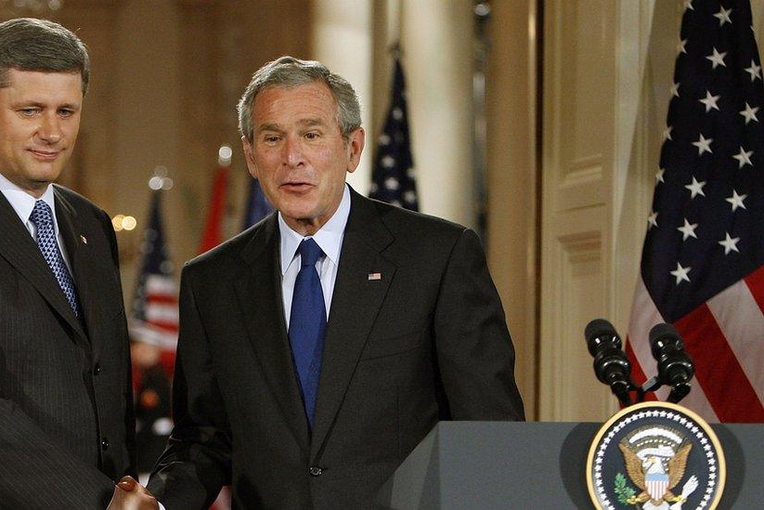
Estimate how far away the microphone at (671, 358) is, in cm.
395.1
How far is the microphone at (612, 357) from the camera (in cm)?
396.5
